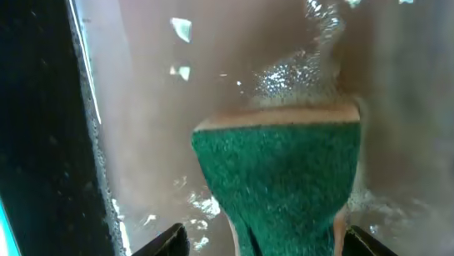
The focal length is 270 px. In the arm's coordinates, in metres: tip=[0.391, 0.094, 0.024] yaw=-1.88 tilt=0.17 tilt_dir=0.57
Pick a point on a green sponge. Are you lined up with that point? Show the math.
Green sponge: at (278, 168)
Where the gripper would land: (264, 237)
Gap right in the image: about 0.004 m
Gap up in the image: about 0.027 m
Image right, in the arm's axes = (cos(yaw), sin(yaw)) = (cos(-1.88), sin(-1.88)) = (-0.304, -0.953)
Image up, in the arm's axes = (-sin(yaw), cos(yaw)) = (0.953, -0.304)
Move = gap right * image right + gap up * image up = 0.004 * (-0.304, -0.953) + 0.027 * (0.953, -0.304) = (0.025, -0.012) m
Target = tip + move = (0.391, 0.094) + (0.025, -0.012) = (0.416, 0.082) m
Distance to move = sqrt(0.025^2 + (-0.012)^2) = 0.028 m
Lined up (within 0.02 m)? 0.028 >= 0.02, so no
